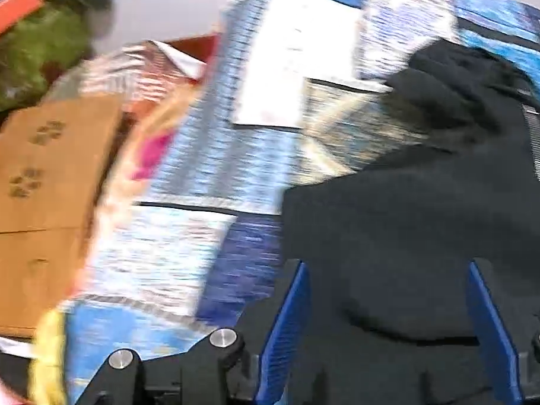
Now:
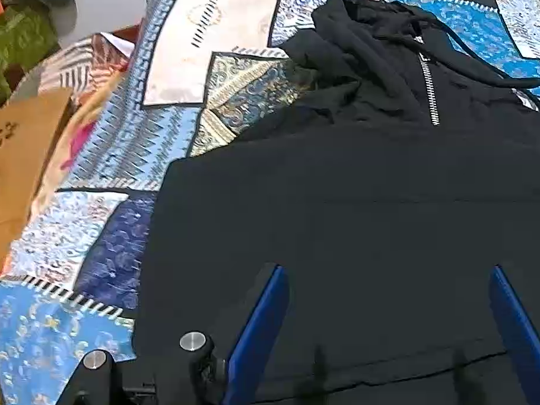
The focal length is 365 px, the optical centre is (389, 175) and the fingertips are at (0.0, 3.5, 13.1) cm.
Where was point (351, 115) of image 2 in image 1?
[475, 158]
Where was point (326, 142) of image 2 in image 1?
[456, 181]
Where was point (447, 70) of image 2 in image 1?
out of view
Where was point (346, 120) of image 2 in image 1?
[470, 161]
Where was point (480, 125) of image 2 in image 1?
out of view
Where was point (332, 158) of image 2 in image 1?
[465, 195]
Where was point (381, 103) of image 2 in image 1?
[500, 149]
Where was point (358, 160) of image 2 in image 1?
[487, 198]
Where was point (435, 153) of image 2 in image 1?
out of view
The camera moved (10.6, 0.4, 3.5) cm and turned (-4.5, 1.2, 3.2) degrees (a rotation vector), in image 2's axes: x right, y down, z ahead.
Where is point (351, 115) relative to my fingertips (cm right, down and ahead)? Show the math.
In image 1: (475, 158)
Lens distortion: small
With the camera's turn undone = (475, 158) rotated by (4.5, -1.2, -3.2) degrees = (466, 125)
Disparity in x = 466 - 351 = 115 px
Pixels from centre = 466 - 389 = 77 px
Depth = (focal length · move right - pixels from centre · move ahead) / disparity = (365 · 10.6 - 77 · 3.5) / 115 = (3869 - 269.5) / 115 = 3599.5 / 115 = 31.3 cm
Right of the camera ≈ -3.3 cm
Down from the camera ≈ -5.3 cm
Offset = (right, down, depth) - fingertips = (-3.3, -5.3, 31.3) - (0.0, 3.5, 13.1) = (-3.3, -8.8, 18.2) cm
Between the fingers? no
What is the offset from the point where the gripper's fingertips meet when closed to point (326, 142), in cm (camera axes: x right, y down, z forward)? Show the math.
In image 1: (456, 181)
Lens distortion: small
With the camera's turn undone = (456, 181) rotated by (4.5, -1.2, -3.2) degrees = (448, 149)
Disparity in x = 448 - 326 = 122 px
Pixels from centre = 448 - 389 = 59 px
Depth = (focal length · move right - pixels from centre · move ahead) / disparity = (365 · 10.6 - 59 · 3.5) / 122 = (3869 - 206.5) / 122 = 3662.5 / 122 = 30.0 cm
Right of the camera = (x - centre x) · depth / focal length = (326 - 389) · 30.0 / 365 = -5.2 cm
Down from the camera = (y - centre y) · depth / focal length = (142 - 175) · 30.0 / 365 = -2.7 cm
Offset = (right, down, depth) - fingertips = (-5.2, -2.7, 30.0) - (0.0, 3.5, 13.1) = (-5.2, -6.2, 16.9) cm
Between the fingers? no
